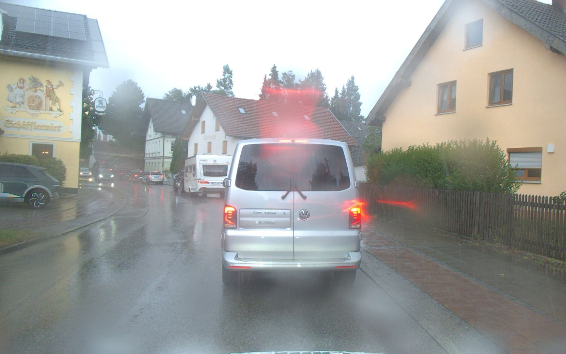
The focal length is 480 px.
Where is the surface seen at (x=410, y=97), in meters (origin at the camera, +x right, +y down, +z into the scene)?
(5.66, -3.34, 21.18)

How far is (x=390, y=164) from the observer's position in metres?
16.1

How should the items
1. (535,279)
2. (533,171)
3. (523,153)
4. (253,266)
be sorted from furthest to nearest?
(533,171), (523,153), (535,279), (253,266)

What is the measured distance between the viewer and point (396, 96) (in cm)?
2199

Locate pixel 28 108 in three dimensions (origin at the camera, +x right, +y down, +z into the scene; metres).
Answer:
(-13.16, -3.39, 24.90)

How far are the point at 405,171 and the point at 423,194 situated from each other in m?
1.68

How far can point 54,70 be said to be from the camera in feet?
83.1

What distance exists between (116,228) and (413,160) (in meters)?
8.77

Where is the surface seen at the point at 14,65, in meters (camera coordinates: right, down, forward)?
(-13.72, -5.40, 24.51)

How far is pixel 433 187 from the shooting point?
12.8 metres

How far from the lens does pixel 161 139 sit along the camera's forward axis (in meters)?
70.3

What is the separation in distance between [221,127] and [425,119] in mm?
28618

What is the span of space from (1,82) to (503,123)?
76.8 ft

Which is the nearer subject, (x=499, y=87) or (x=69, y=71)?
(x=499, y=87)

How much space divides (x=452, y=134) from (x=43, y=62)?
20.5 meters

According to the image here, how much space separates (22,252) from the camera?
32.3 ft

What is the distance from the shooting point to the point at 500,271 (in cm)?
725

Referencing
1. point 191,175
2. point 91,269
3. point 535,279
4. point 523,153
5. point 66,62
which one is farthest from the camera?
point 191,175

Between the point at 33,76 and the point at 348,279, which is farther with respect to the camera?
the point at 33,76

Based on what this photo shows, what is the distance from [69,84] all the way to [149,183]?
91.0 feet

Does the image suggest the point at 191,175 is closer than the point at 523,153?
No

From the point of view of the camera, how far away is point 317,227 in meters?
5.94

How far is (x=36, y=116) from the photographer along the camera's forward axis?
986 inches
